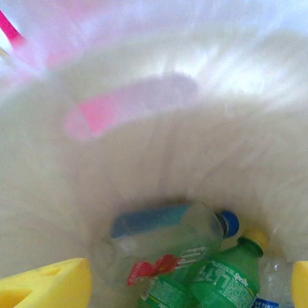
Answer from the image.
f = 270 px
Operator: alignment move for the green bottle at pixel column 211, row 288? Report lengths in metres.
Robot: 0.018 meters to the right; 0.140 meters down
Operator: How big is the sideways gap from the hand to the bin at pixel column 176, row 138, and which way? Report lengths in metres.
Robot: 0.012 meters to the left
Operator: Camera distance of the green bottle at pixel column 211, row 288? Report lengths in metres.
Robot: 0.259 meters
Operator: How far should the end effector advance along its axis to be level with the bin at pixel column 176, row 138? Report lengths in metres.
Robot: 0.128 meters
